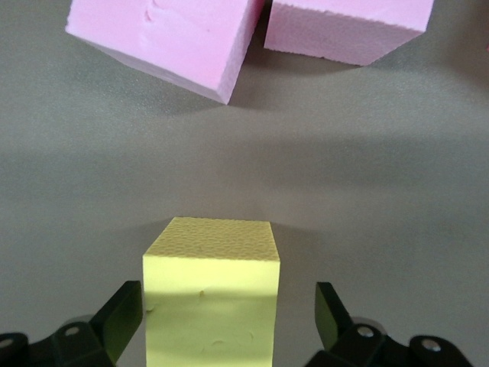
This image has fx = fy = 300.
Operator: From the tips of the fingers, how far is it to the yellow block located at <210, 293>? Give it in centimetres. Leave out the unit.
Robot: 3.6
